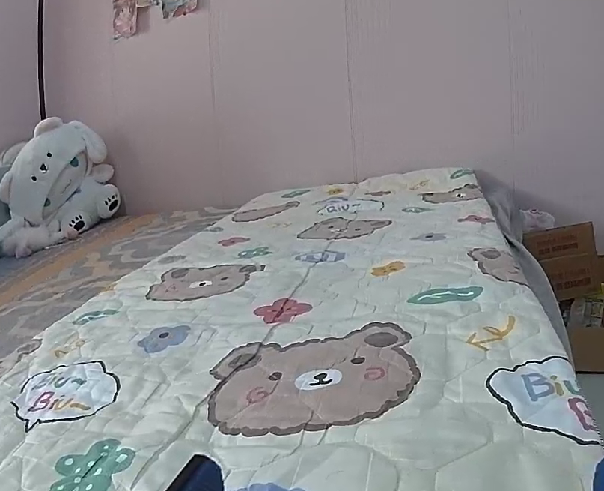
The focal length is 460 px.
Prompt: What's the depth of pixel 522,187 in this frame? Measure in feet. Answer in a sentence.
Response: Pixel 522,187 sits about 5.1 feet away.

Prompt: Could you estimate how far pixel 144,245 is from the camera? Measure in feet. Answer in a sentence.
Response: It's about 4.9 feet away.

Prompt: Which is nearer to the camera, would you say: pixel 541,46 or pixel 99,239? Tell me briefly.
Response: Going with pixel 541,46.

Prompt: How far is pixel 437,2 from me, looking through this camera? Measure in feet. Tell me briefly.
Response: Looks like 4.9 feet.

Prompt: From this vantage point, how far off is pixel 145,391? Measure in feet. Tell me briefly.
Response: About 1.6 feet.

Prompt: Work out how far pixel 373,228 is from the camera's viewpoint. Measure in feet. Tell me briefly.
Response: Around 3.6 feet.

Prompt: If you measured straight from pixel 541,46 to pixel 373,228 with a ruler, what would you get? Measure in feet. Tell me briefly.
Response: About 3.3 feet, straight-line.

